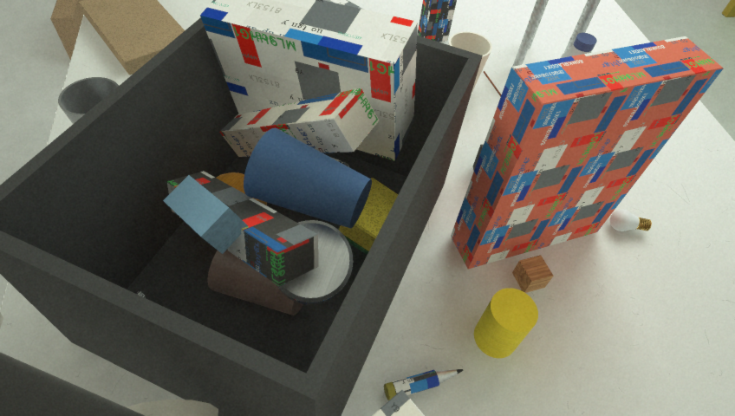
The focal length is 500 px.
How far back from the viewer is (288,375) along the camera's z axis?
318 mm

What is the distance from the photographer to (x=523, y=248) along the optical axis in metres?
0.640

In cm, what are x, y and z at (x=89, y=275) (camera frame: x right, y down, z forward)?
(-19.6, 4.7, 35.1)

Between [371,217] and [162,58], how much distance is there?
10.93 inches

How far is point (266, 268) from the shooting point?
17.11 inches

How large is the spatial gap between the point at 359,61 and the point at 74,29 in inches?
75.82

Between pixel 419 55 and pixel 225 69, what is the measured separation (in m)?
0.221

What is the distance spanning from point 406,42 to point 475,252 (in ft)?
0.867

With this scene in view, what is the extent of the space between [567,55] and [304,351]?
582 mm

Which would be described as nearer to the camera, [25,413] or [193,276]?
[25,413]

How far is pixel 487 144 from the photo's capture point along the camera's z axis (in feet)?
1.692

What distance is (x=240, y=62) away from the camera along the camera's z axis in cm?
54.7

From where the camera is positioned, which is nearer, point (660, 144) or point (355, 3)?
point (660, 144)

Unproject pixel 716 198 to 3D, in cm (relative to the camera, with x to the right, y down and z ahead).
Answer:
(51.7, -1.3, 73.6)

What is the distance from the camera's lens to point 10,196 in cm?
39.1

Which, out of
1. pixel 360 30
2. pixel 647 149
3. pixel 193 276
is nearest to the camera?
pixel 360 30

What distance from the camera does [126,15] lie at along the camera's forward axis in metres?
0.867

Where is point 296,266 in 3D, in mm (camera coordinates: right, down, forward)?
(-62, 51, 437)

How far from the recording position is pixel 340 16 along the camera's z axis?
1.630 ft

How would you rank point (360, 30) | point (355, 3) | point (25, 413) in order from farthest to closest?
point (355, 3) → point (360, 30) → point (25, 413)

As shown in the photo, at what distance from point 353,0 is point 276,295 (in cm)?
69.1

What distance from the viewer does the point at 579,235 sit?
669 mm
